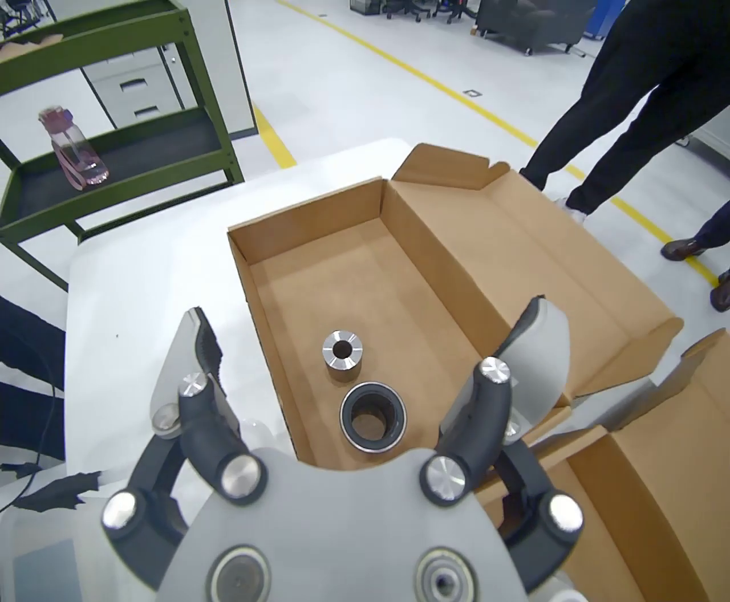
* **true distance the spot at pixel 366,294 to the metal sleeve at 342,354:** 9.6 centimeters
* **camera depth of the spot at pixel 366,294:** 33.5 centimeters
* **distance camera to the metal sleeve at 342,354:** 26.3 centimeters
